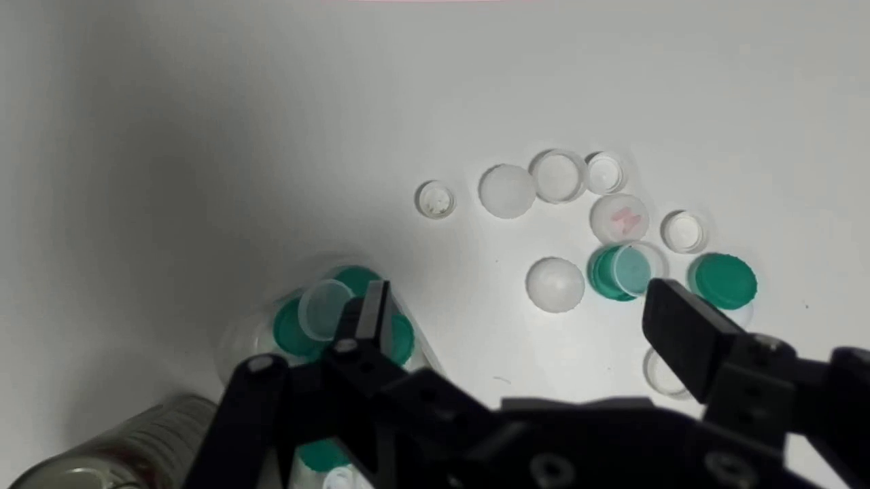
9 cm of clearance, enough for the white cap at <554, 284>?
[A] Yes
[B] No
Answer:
A
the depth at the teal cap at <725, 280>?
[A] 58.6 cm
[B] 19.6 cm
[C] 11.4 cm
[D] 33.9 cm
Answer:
D
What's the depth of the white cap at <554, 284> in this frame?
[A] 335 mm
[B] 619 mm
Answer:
A
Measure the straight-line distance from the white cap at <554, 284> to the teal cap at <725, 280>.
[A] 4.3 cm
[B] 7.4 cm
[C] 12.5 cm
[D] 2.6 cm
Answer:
C
